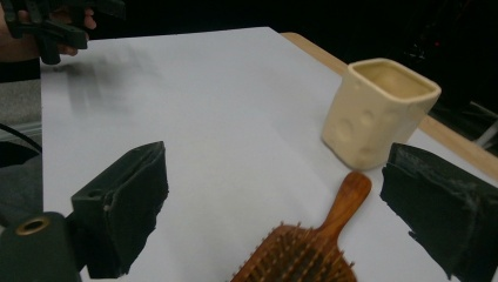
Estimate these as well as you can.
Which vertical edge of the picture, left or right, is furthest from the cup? Left
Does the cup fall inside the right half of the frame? Yes
